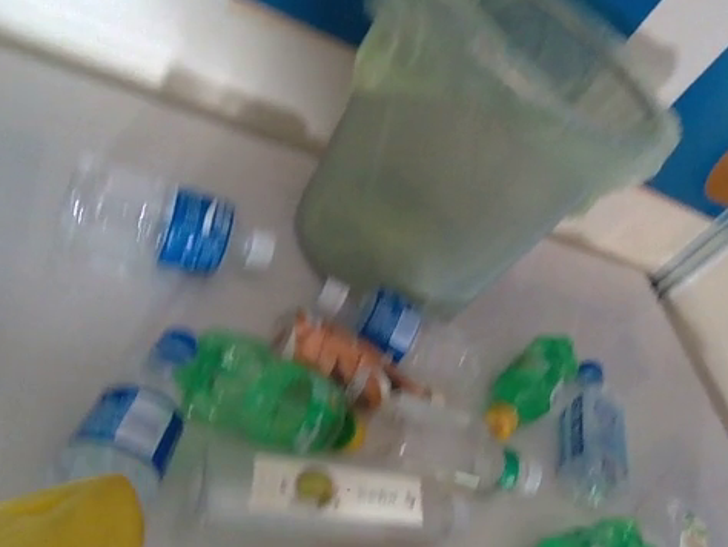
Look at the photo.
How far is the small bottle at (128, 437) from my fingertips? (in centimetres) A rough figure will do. around 31 cm
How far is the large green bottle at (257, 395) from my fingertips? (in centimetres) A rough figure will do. around 30 cm
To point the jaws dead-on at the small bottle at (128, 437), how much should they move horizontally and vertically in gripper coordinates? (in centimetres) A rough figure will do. left: 18 cm, down: 16 cm
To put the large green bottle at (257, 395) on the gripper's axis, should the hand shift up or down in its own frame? down
